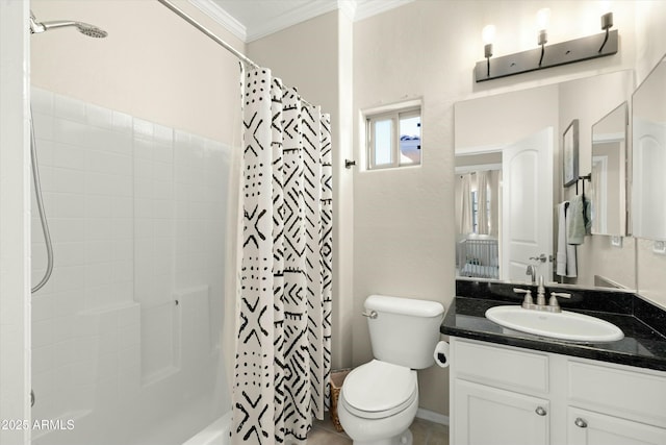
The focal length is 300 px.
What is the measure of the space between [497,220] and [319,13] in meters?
1.81

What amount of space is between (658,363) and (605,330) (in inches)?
12.0

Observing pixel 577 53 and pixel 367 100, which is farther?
pixel 367 100

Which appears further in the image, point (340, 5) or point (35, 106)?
point (340, 5)

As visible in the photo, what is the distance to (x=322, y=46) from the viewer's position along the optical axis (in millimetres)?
2119

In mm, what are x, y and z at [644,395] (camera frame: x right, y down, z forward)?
(1052, 583, 1029)

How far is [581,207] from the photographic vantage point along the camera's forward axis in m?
1.55

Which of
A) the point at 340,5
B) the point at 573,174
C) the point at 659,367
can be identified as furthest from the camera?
the point at 340,5

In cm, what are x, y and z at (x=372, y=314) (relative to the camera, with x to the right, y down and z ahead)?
(24, 57, 189)

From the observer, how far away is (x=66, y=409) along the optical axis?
139cm

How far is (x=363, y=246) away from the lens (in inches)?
84.8

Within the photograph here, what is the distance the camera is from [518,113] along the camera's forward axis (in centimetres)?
168

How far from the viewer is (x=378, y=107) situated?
212cm

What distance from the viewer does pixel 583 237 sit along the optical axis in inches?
61.1

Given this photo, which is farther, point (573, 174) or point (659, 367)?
point (573, 174)

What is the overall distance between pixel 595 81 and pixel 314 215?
62.2 inches

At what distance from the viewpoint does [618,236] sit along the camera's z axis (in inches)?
56.9

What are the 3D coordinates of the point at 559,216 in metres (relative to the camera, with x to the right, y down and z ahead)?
(1.19, -0.03, 1.60)

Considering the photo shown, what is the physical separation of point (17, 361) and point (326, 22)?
91.0 inches

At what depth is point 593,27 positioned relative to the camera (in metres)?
1.53

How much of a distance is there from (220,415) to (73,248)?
1.31 metres

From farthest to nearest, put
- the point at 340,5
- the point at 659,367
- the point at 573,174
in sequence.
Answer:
the point at 340,5 > the point at 573,174 > the point at 659,367

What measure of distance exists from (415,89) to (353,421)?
1913 mm
